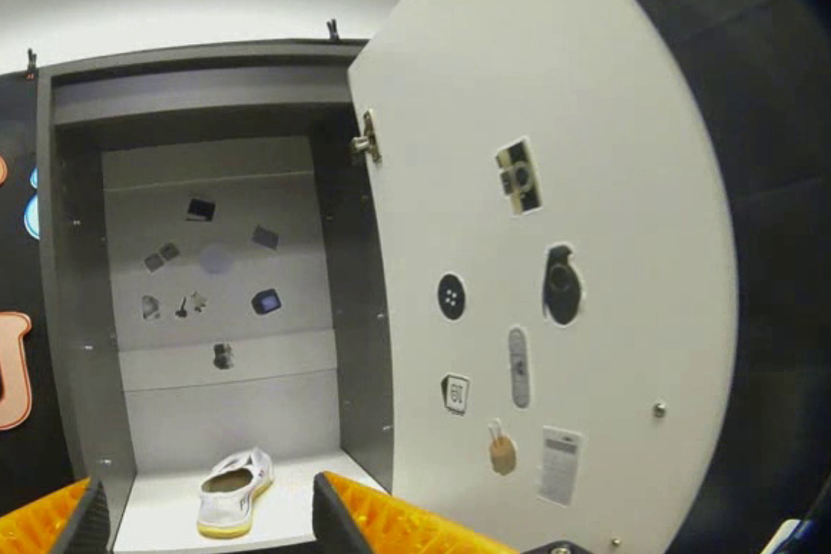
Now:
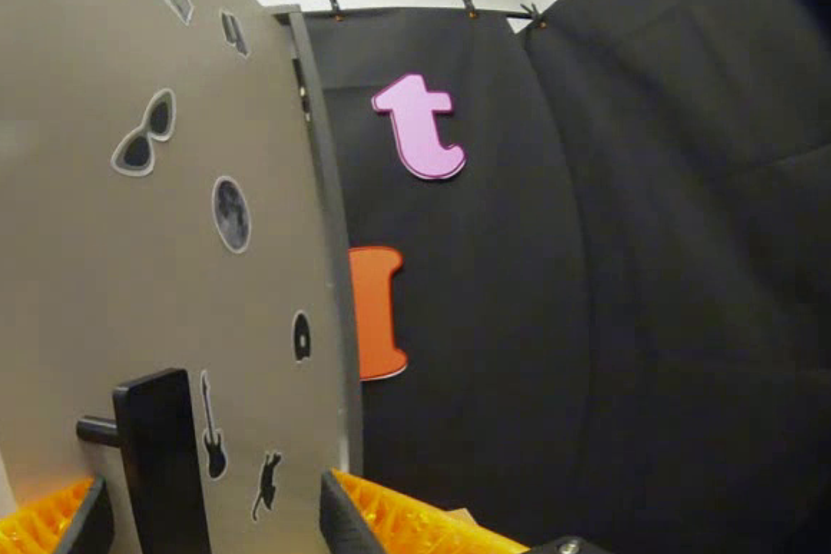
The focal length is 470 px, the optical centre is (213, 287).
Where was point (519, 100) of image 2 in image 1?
hidden
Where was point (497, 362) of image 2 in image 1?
hidden
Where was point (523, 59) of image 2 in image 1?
hidden
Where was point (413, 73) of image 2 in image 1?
hidden
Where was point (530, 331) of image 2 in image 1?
hidden
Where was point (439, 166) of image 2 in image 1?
hidden
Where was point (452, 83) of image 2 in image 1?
hidden
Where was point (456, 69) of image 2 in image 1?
hidden
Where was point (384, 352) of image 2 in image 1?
hidden
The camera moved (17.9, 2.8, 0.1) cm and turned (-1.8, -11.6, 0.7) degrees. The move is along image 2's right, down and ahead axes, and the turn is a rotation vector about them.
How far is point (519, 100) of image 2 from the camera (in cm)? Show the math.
In image 1: hidden, so can't triangulate
Estimated depth: about 73.5 cm
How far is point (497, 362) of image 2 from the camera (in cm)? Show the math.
In image 1: hidden, so can't triangulate
Estimated depth: about 75.3 cm
